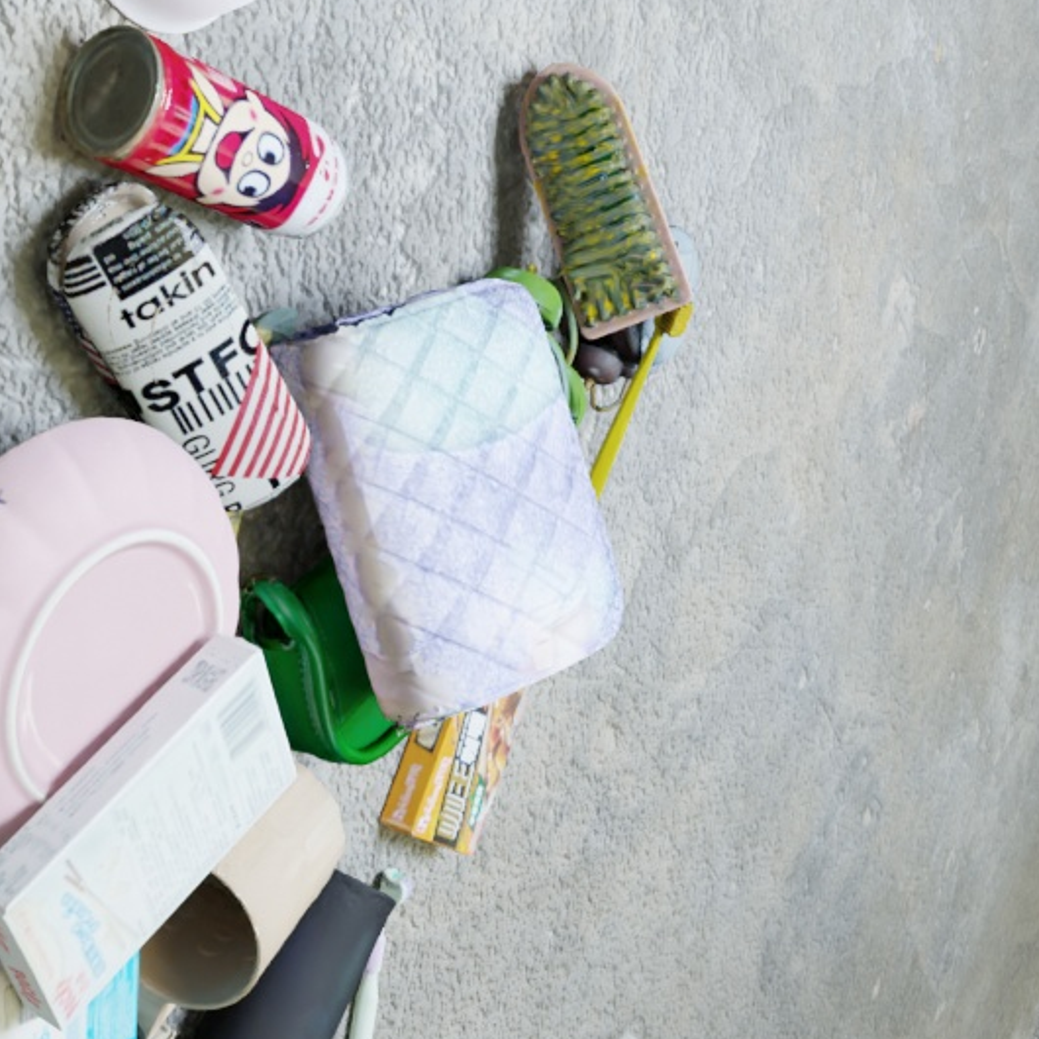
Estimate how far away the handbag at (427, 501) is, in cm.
86.2
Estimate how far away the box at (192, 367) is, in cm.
77.8
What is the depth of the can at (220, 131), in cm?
75.5
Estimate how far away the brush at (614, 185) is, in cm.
97.6
